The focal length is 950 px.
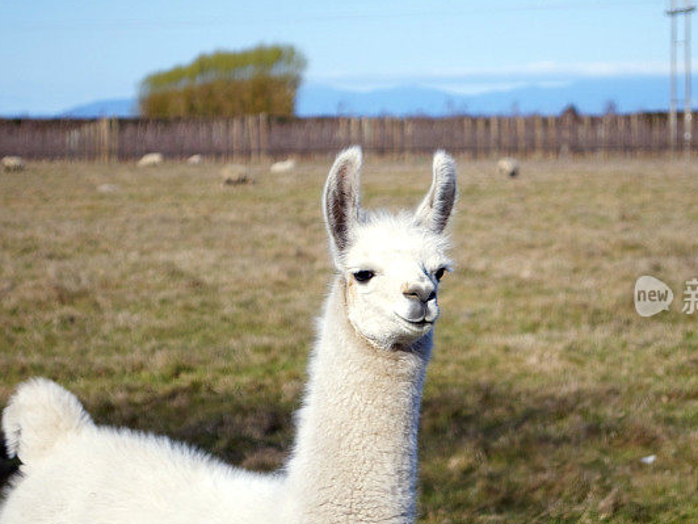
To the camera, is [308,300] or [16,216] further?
[16,216]

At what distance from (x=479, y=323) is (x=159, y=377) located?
3738 millimetres

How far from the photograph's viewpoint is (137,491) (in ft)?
10.0

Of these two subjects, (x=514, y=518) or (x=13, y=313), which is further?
(x=13, y=313)

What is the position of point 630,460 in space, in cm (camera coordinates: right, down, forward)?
(192, 135, 634)

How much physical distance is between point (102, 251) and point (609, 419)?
32.0ft

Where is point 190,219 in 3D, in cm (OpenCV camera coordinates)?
(-311, -82, 1891)

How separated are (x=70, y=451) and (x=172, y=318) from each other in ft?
24.1

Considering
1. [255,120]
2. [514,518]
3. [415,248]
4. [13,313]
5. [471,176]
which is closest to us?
[415,248]

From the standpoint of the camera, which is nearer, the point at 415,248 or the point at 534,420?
the point at 415,248

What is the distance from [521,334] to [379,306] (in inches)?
294

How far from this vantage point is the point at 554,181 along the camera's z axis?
27425 millimetres

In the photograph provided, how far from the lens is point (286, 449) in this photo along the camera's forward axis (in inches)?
253

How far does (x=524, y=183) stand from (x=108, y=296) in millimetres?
17718

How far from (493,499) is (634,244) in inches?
411

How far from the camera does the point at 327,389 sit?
9.14 feet

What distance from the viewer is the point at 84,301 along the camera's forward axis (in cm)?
1121

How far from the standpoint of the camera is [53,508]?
3081 millimetres

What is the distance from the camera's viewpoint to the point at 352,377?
2.73m

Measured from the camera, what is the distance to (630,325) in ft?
33.7

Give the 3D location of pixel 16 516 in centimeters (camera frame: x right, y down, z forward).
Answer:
(-109, 84, 316)

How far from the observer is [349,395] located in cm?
273

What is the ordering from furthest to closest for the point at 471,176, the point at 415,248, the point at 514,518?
the point at 471,176, the point at 514,518, the point at 415,248
